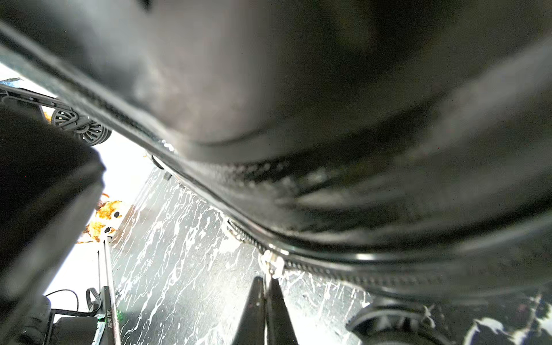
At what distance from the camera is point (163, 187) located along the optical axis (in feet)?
1.484

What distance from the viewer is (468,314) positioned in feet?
0.332

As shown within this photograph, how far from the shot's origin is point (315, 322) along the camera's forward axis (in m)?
0.144

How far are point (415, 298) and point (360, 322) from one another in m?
0.031

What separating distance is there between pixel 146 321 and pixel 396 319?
332 millimetres

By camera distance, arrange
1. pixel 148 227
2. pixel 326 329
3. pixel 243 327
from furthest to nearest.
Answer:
pixel 148 227 → pixel 326 329 → pixel 243 327

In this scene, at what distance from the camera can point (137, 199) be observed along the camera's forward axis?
1.768 feet

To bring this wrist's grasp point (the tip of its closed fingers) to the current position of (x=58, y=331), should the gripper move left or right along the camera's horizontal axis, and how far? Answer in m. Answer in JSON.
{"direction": "left", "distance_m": 0.312}

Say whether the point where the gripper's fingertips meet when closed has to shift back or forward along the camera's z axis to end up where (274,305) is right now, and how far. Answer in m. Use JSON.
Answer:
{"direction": "back", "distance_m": 0.023}

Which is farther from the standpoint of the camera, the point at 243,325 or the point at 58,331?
the point at 58,331

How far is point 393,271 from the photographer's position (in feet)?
0.270

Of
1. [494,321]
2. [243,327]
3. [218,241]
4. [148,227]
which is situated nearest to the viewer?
[243,327]

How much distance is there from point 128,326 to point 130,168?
1.312ft

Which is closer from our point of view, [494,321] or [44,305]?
[494,321]

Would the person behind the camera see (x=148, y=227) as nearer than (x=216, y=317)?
No

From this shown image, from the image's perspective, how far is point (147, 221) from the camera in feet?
1.412

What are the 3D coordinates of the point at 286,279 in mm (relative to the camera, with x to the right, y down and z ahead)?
(15, 87, 172)

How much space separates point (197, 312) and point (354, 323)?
0.635 ft

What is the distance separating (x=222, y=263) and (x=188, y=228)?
0.364 ft

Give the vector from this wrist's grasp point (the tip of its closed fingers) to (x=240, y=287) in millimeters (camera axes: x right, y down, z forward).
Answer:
(-30, 58, 105)

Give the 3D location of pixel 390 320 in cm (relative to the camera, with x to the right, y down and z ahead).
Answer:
(5.1, 5.7, 8.1)

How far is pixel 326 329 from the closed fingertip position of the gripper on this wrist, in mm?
79

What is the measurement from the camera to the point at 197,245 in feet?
0.908

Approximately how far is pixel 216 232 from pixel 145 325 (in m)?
0.163

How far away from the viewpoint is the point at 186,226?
317 mm

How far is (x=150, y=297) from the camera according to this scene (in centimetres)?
29.6

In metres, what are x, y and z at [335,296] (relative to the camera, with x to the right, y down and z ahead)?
(0.049, 0.084, 0.143)
